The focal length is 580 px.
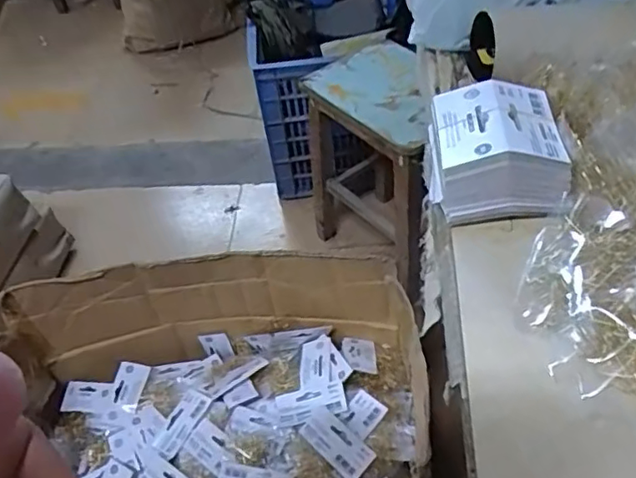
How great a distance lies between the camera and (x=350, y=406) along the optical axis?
83.0 cm

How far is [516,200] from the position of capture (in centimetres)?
45.9

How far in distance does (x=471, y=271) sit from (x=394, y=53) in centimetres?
82.2

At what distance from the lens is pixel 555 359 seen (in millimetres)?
389

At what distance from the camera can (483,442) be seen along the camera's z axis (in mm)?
357

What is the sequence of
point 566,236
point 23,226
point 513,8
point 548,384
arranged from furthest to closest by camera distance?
point 23,226, point 513,8, point 566,236, point 548,384

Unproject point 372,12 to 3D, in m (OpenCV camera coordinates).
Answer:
(0.163, -0.674, 1.731)

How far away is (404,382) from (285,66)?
784 millimetres

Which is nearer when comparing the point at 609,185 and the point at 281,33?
the point at 609,185

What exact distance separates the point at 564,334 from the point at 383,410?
468 millimetres

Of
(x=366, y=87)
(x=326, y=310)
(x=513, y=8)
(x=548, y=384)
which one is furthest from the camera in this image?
(x=366, y=87)

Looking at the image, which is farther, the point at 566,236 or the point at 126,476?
the point at 126,476

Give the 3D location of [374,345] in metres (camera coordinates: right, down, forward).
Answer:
(0.090, 0.170, 0.932)

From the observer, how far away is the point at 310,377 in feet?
2.881

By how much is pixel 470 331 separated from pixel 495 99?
205 mm

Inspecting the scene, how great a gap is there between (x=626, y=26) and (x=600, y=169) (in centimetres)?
20.1

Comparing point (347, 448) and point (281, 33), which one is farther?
point (281, 33)

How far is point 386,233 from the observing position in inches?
48.13

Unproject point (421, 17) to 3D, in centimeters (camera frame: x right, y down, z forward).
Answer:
(12.1, -25.9, 68.0)

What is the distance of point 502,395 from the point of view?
1.238 ft

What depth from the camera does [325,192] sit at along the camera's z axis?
1390 mm

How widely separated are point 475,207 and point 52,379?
80.0 centimetres

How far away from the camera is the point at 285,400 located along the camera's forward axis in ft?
2.802
